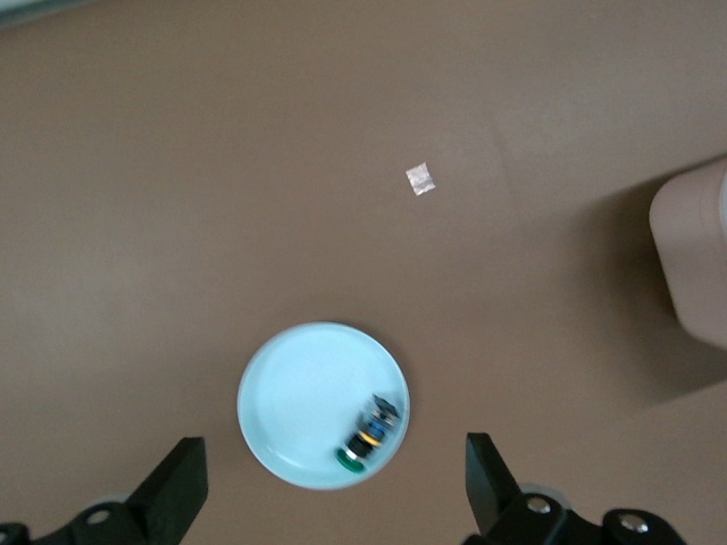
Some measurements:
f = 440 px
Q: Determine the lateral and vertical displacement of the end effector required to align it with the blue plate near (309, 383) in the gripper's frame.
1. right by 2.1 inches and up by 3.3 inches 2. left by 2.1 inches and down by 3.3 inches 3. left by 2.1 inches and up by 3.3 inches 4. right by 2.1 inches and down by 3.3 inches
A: 2
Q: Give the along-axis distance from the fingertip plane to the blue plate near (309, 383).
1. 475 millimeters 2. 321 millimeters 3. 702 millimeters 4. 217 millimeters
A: 2
